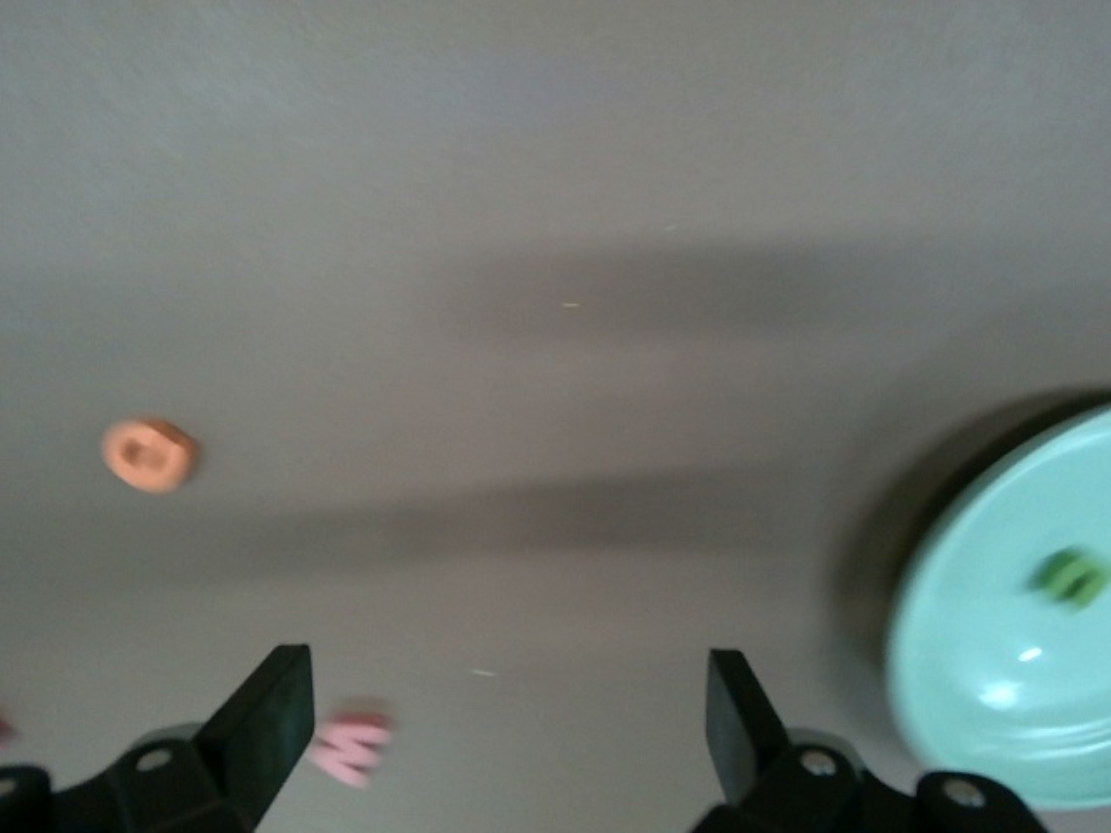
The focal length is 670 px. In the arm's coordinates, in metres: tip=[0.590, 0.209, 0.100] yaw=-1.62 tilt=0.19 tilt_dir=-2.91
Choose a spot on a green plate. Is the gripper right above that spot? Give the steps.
Green plate: pixel (990, 693)
Where the gripper would land: (515, 493)
Gap right in the image: about 0.213 m
Gap up in the image: about -0.106 m
Image right, in the arm's axes = (cos(yaw), sin(yaw)) = (cos(-1.62), sin(-1.62)) = (-0.049, -0.999)
Image up, in the arm's axes = (-sin(yaw), cos(yaw)) = (0.999, -0.049)
Move = gap right * image right + gap up * image up = 0.213 * (-0.049, -0.999) + (-0.106) * (0.999, -0.049) = (-0.116, -0.208) m
New position = tip + move = (0.590, 0.209) + (-0.116, -0.208) = (0.474, 0.001) m
Distance to move = sqrt((-0.116)^2 + (-0.208)^2) = 0.238 m
Lined up (within 0.02 m)? 0.238 >= 0.02, so no
